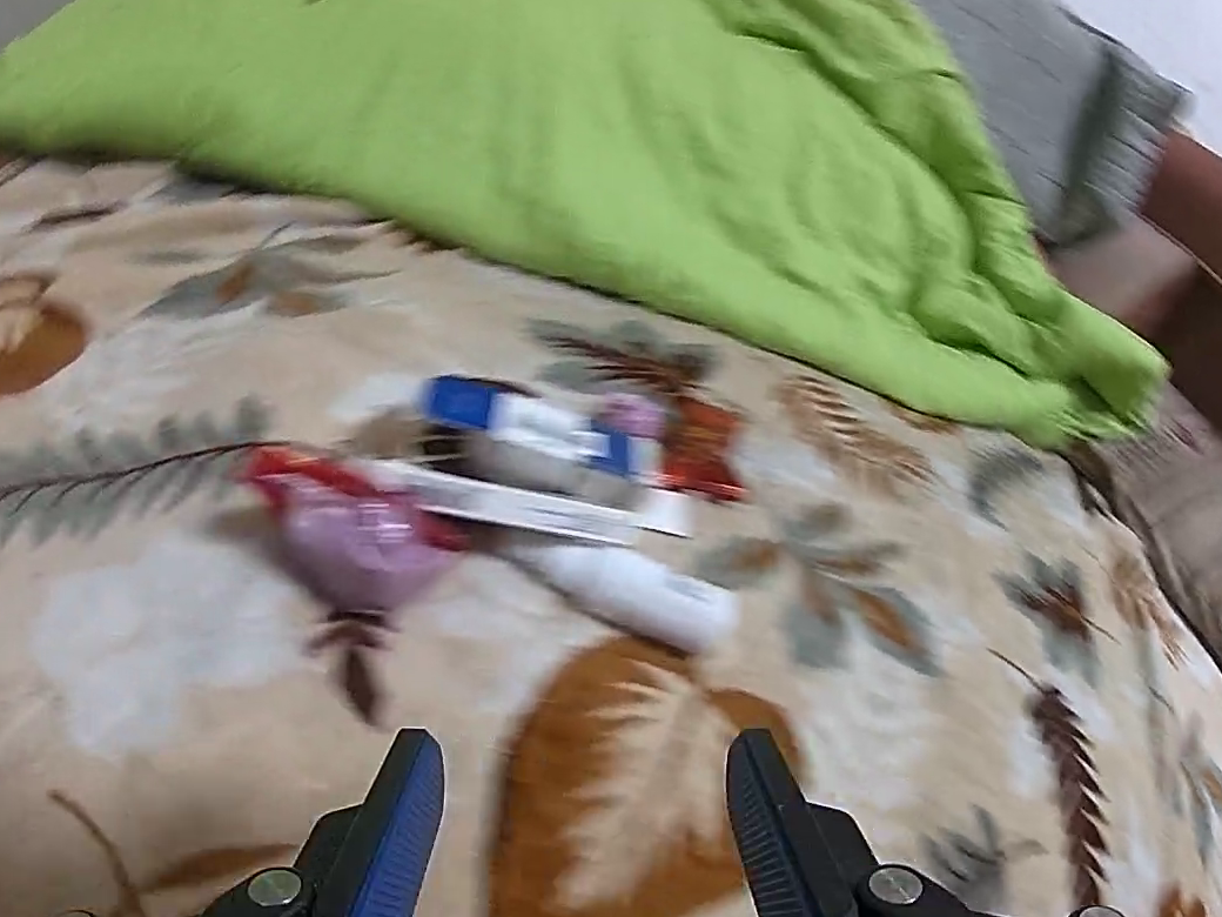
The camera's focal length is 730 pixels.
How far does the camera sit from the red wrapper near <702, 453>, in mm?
384 mm.
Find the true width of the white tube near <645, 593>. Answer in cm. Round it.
3 cm.
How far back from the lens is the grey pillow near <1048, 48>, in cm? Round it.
65 cm.
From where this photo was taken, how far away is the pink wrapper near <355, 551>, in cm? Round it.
23 cm.
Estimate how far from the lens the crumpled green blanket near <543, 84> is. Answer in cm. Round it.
49 cm.
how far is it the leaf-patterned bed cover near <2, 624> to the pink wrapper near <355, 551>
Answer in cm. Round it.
13 cm.
